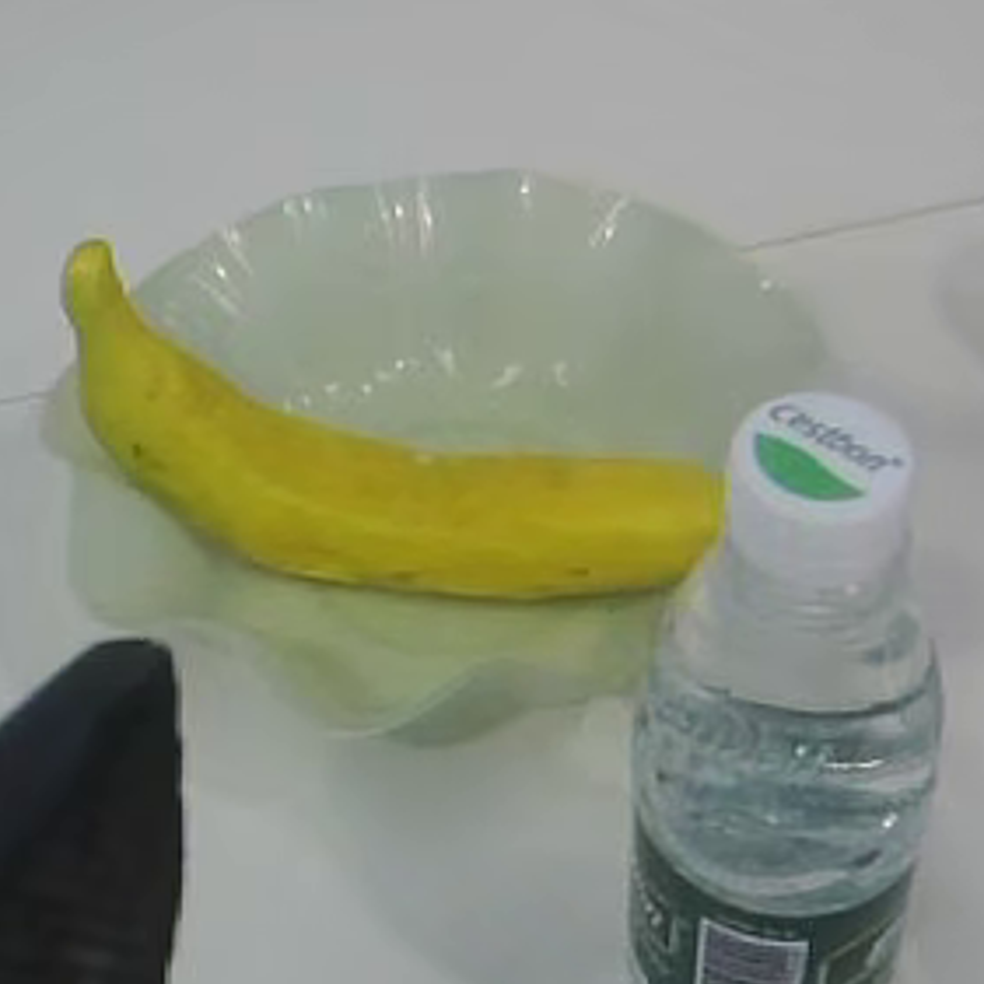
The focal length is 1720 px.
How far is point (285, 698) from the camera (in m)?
0.459
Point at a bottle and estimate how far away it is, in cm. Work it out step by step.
Location: (789, 712)
Opposite edges: (635, 742), (936, 749)
Size in pixels = sqrt((936 - 635)^2 + (749 - 742)^2) = 301 px
True size: about 5.7 cm
Distance from the camera = focal length * true size / size in pixels = 1720 * 5.7 / 301 = 32.6 cm
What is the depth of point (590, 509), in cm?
47.4
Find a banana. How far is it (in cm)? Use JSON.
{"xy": [306, 499], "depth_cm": 47.9}
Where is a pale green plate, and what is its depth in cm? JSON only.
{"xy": [456, 309], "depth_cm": 56.3}
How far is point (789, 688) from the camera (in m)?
0.308
